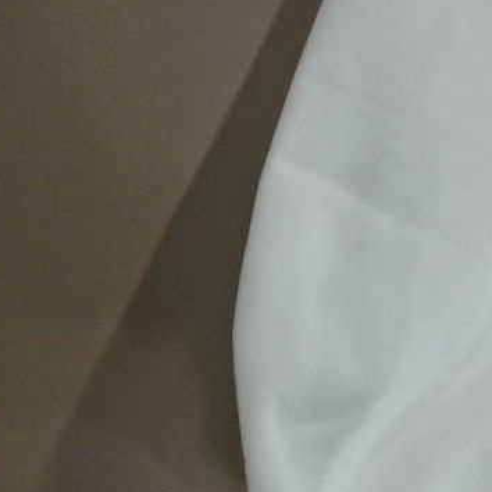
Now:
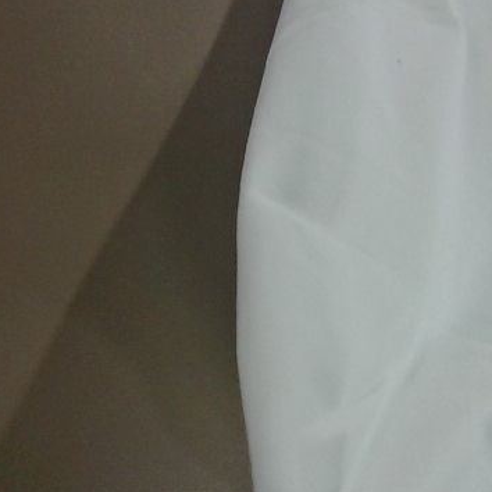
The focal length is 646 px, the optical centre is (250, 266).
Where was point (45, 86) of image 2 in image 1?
[27, 72]
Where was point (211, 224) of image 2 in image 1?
[237, 243]
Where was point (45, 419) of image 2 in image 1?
[30, 490]
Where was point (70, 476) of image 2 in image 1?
out of view
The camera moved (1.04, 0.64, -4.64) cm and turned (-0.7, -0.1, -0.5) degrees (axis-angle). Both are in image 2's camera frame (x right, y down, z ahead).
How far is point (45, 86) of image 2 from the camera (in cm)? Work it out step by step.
In image 1: (27, 72)
Lens distortion: small
With the camera's turn undone = (27, 72) rotated by (0.7, 0.1, 0.5) degrees = (29, 62)
Parallax in y = 62 - 86 = -24 px
Pixels from centre = 62 - 266 = -204 px
Depth = (focal length * move down - pixels from centre * move ahead) / parallax = (646 * 0.64 - (-204) * (-4.64)) / (-24) = (413.44 - 946.56) / (-24) = -533.12 / (-24) = 22.2 cm
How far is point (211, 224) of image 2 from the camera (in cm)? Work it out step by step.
In image 1: (237, 243)
Lens distortion: small
With the camera's turn undone = (237, 243) rotated by (0.7, 0.1, 0.5) degrees = (238, 235)
Parallax in x = 238 - 211 = 27 px
Pixels from centre = 238 - 250 = -12 px
Depth = (focal length * move right - pixels from centre * move ahead) / parallax = (646 * 1.04 - (-12) * (-4.64)) / 27 = (671.84 - 55.68) / 27 = 616.16 / 27 = 22.8 cm
